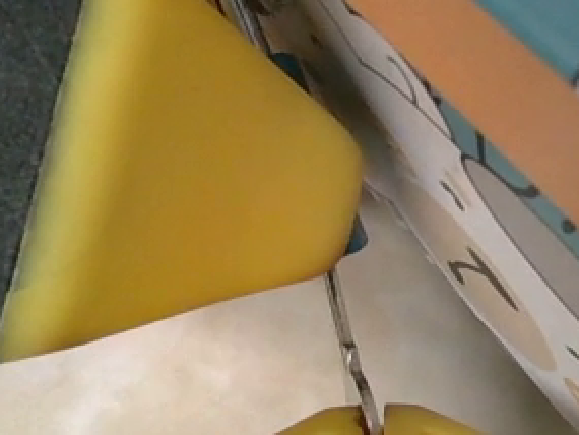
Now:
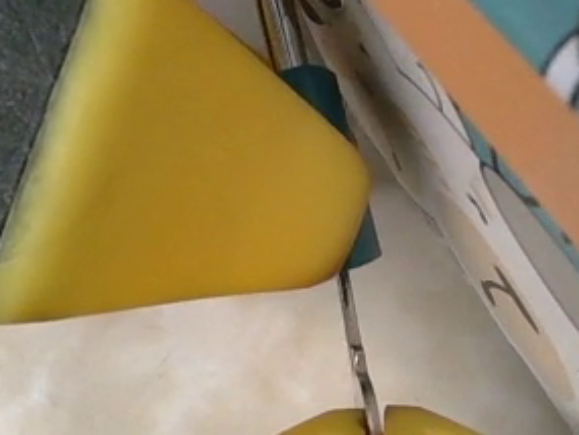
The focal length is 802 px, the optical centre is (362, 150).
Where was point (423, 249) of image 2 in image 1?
hidden
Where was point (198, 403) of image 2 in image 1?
[108, 404]
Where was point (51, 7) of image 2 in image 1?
moved
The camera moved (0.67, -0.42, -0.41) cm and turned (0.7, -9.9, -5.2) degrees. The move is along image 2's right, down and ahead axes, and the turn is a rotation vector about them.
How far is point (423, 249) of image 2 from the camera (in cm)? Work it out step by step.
Same point in image 1: hidden, so can't triangulate
Depth ≈ 14.3 cm
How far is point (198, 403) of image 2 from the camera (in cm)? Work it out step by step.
Same point in image 1: (108, 404)
Lens distortion: small
Corrected for the turn = (108, 404) rotated by (-0.7, 9.9, 5.2) degrees = (232, 387)
Parallax in x = 232 - 198 = 34 px
Pixels from centre = 232 - 362 = -130 px
Depth = (focal length · move right - pixels from centre · move ahead) / parallax = (802 · 0.67 - (-130) · (-0.41)) / 34 = (537.34 - 53.3) / 34 = 484.04 / 34 = 14.2 cm
